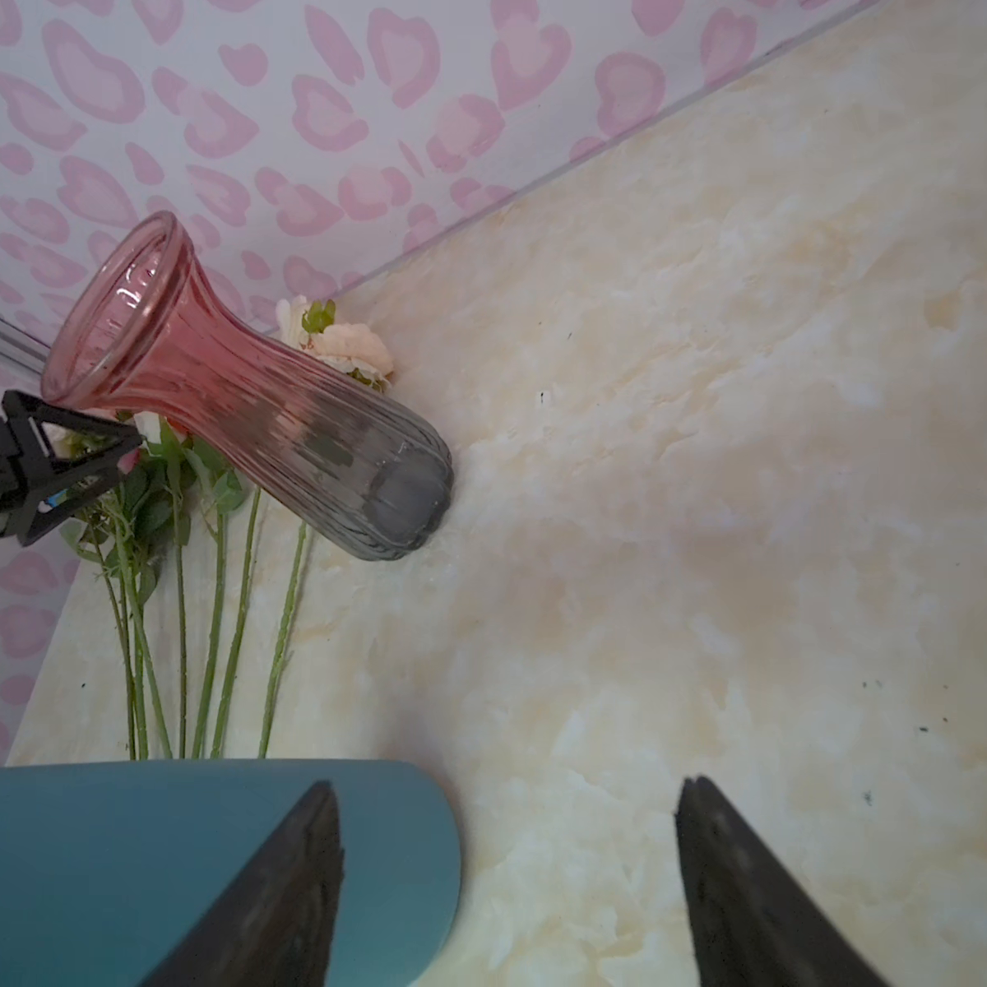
If this scene were split into depth-ordered layers for compositing, would the layer for the tall stem at (227,687) sit above the layer for the blue vase at (62,872)?
Answer:
No
If the tall stem at (227,687) and the blue vase at (62,872) were lined up directly in front of the lens without changing how far each is from it, which would stay fully visible, the tall stem at (227,687) or the blue vase at (62,872)?
Answer:
The blue vase
If the tall stem at (227,687) swapped spots with whatever lies at the centre of the frame, would the tall stem at (227,687) head right or left?
Answer:
Right
